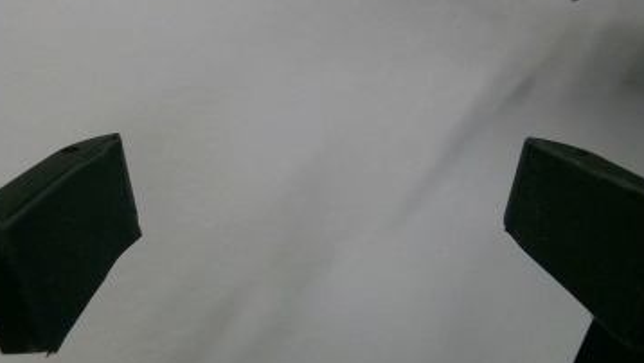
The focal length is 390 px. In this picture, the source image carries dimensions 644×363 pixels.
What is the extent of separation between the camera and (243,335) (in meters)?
0.157

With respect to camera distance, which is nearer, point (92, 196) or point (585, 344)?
point (92, 196)

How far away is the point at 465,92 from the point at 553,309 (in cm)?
12.8

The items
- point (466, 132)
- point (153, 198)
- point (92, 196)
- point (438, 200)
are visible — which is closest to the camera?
point (92, 196)

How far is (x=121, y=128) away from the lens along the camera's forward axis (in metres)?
0.191

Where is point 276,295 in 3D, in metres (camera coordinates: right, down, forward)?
(-0.020, 0.049, 0.167)

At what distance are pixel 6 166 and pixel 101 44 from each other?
8.5 centimetres

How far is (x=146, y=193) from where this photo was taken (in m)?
0.178

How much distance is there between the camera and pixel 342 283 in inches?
6.86

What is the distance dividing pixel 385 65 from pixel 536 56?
109 mm

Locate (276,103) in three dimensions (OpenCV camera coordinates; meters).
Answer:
(-0.026, -0.043, 0.215)

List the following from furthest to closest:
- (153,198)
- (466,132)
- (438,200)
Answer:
(466,132)
(438,200)
(153,198)

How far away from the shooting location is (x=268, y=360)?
6.08 inches

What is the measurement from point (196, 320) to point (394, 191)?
11.2cm

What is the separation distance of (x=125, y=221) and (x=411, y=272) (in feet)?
0.434

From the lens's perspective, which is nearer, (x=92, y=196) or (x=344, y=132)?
(x=92, y=196)

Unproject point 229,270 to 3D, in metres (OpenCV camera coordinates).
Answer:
(-0.041, 0.039, 0.168)

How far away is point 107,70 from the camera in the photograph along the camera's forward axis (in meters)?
0.205

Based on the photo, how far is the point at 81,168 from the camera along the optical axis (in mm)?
72

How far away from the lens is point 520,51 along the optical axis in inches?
10.61

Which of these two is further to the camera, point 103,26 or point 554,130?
point 554,130

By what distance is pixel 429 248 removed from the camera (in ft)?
0.622

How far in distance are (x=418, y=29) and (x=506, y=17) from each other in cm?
7.3
